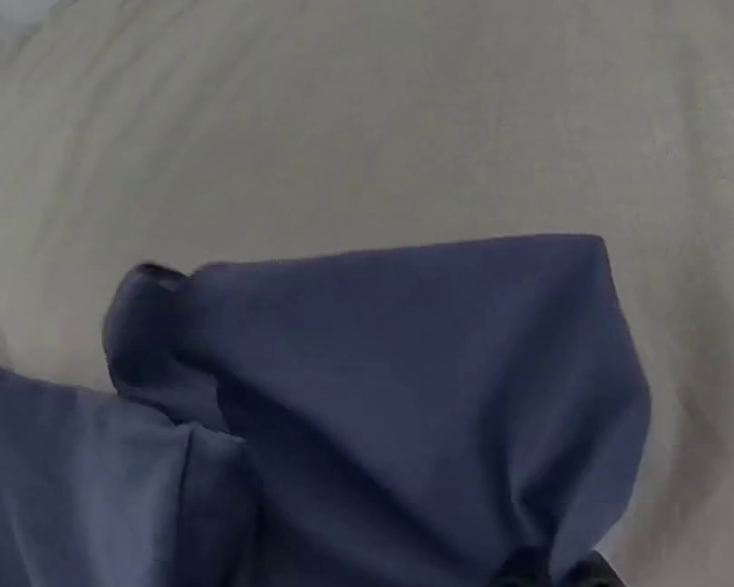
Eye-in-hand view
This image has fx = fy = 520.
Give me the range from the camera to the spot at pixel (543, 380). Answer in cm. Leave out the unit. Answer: 10.7
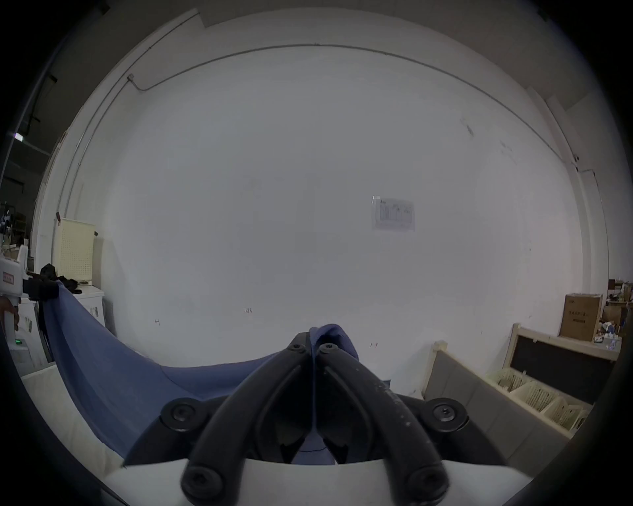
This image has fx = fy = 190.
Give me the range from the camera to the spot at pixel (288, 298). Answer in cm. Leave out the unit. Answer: 83.0
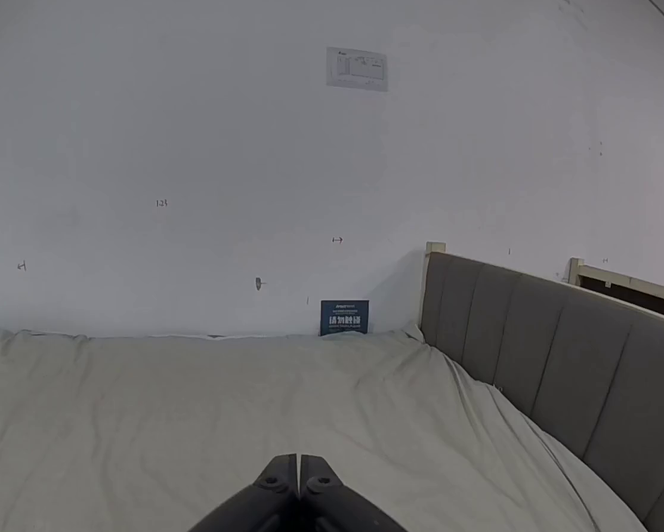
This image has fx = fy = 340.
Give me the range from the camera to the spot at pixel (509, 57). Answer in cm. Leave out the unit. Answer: 122.0
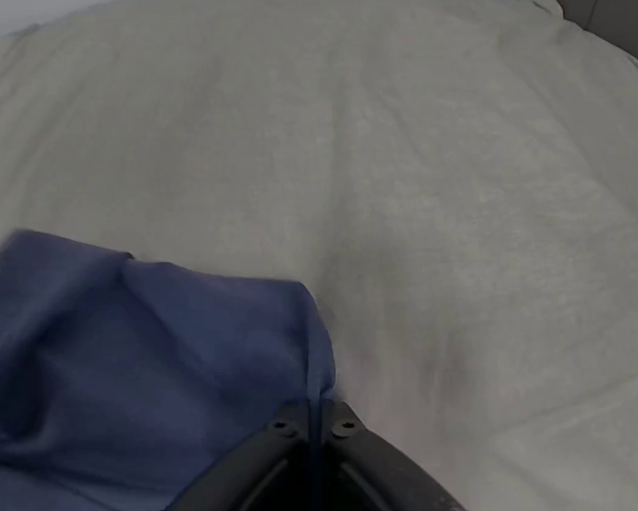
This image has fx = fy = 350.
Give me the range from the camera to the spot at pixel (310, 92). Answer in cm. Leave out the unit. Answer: 23.8
